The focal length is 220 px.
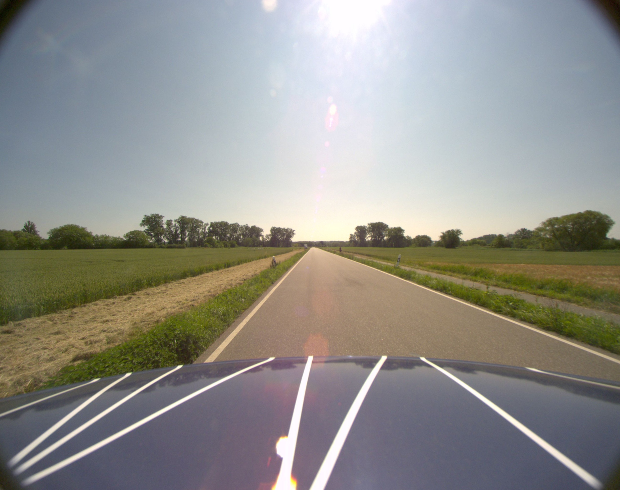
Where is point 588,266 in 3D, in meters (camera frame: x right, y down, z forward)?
(23.88, 1.67, 18.79)

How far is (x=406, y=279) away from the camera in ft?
33.8

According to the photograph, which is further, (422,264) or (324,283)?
(422,264)

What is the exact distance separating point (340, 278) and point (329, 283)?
144 cm

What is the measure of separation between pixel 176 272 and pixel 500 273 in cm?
1888

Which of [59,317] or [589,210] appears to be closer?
[59,317]

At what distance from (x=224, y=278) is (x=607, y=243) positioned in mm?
117359

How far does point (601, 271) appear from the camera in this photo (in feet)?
49.6

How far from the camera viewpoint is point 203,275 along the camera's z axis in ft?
51.2

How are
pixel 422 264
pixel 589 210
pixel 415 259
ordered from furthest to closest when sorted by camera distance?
pixel 589 210 > pixel 415 259 > pixel 422 264

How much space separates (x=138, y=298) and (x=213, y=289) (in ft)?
9.55

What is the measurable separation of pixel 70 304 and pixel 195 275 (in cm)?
743

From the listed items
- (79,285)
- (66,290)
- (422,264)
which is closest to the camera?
(66,290)

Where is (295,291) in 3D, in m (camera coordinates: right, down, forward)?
(-0.58, 1.60, 8.00)

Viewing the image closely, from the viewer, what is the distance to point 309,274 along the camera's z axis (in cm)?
1227

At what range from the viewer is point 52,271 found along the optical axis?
619 inches

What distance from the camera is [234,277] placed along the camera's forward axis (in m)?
14.4

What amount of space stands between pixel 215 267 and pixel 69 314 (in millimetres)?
10874

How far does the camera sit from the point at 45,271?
15.5 meters

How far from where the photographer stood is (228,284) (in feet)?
38.0

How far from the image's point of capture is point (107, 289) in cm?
880

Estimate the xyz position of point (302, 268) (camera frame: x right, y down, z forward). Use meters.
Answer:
(-0.62, 1.54, 15.84)
